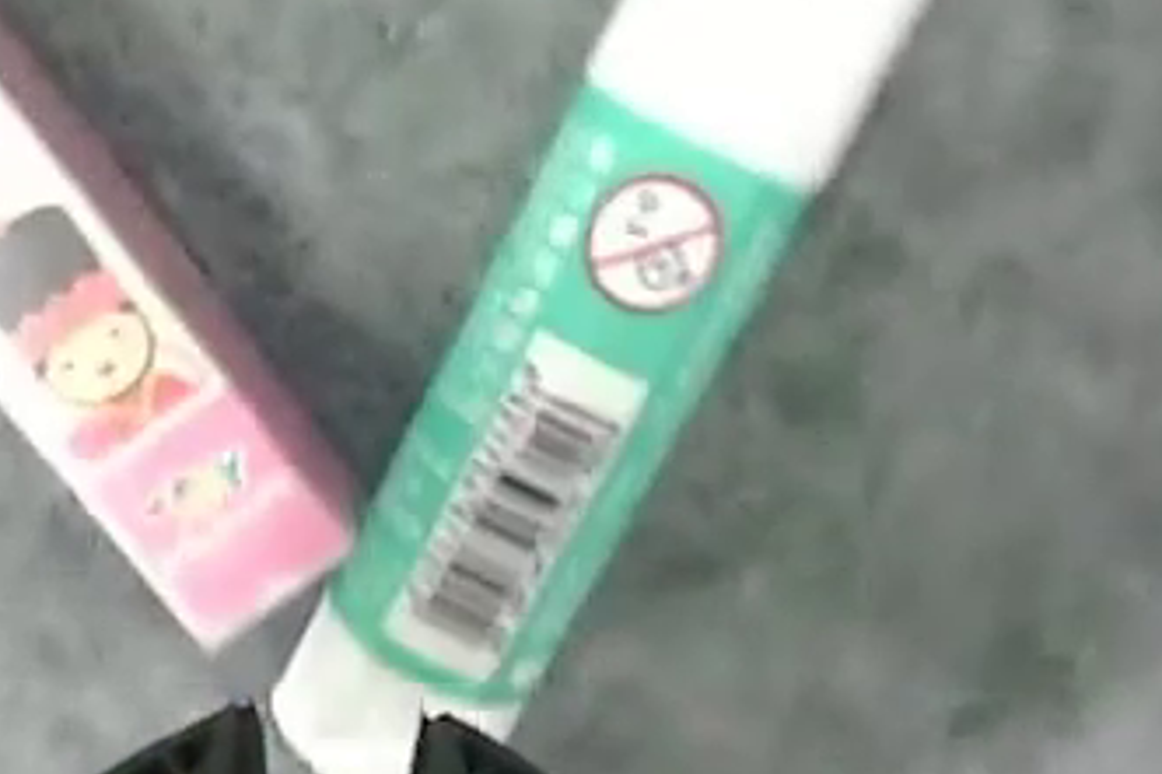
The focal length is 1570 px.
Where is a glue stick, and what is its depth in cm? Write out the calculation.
Position in the image: (593, 341)
Edges: (495, 256), (710, 373)
Apparent span = √((710 - 495)² + (373 - 256)²) = 245 px
Actual span ≈ 1.9 cm
Depth = focal length × actual span / apparent span = 1570 × 1.9 / 245 = 12.2 cm
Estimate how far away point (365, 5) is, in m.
0.127
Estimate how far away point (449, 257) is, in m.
0.134
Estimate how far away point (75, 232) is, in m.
0.117
